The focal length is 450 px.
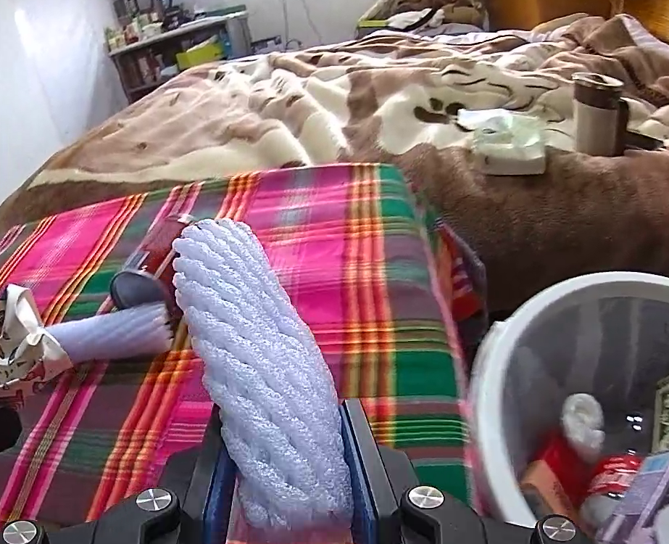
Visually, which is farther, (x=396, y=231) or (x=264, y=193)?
(x=264, y=193)

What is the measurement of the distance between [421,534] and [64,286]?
40.8 cm

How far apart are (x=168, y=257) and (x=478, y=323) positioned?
38.9cm

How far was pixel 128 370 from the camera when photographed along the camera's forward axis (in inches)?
10.67

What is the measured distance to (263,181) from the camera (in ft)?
1.523

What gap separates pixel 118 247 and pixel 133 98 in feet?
7.449

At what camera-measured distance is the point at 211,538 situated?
2.62 inches

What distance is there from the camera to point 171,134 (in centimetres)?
84.5

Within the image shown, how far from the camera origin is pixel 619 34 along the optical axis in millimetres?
1059

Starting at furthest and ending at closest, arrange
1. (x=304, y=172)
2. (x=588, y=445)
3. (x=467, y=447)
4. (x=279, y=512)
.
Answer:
1. (x=304, y=172)
2. (x=588, y=445)
3. (x=467, y=447)
4. (x=279, y=512)

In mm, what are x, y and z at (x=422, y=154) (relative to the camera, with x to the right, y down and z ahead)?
(128, -168, 617)

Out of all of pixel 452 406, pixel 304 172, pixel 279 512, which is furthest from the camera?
pixel 304 172

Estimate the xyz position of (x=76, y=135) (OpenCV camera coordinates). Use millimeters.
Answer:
(-1191, -673, 1787)

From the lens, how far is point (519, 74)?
2.506 ft

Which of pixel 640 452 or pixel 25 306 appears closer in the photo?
pixel 25 306

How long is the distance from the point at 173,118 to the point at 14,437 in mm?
936

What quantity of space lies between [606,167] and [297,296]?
507 mm

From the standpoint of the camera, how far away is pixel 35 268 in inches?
16.09

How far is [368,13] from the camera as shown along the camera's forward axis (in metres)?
2.163

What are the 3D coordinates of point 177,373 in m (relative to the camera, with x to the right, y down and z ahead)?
(-0.098, 0.063, 0.264)

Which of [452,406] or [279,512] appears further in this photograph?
[452,406]

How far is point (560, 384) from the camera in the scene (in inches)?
12.15

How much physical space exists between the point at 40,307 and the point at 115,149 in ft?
1.733
